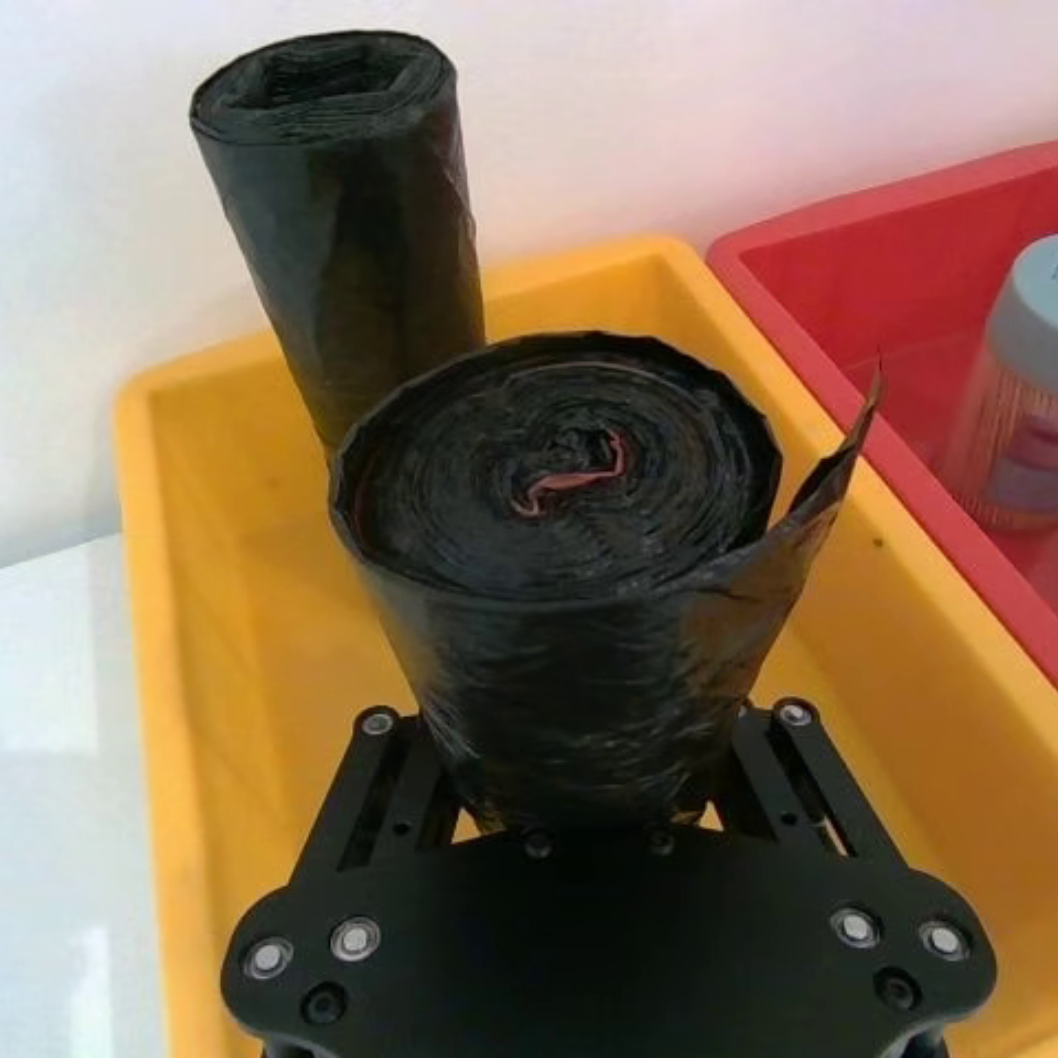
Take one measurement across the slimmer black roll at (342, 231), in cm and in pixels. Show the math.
True size ~ 4.6 cm
Endpoints: (250, 268), (465, 182)
Apparent size = sqrt((465 - 250)**2 + (268 - 182)**2) = 232 px
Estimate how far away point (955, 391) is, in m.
0.320
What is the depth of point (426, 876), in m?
0.115
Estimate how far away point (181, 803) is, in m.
0.169
